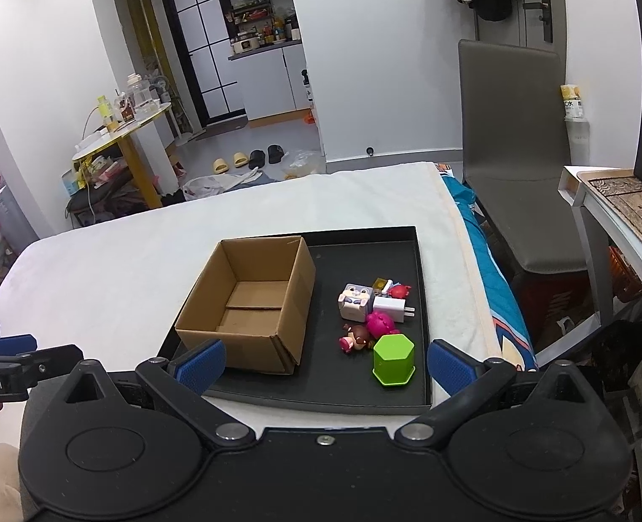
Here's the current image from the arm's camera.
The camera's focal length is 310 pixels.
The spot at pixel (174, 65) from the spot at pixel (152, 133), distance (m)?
1.72 m

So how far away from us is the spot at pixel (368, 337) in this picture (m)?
0.45 m

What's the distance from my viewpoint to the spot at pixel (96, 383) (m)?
0.07 m

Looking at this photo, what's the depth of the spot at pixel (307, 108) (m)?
2.80 m

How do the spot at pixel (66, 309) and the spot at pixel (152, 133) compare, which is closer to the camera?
The spot at pixel (66, 309)

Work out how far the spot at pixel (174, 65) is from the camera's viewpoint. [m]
2.83 m

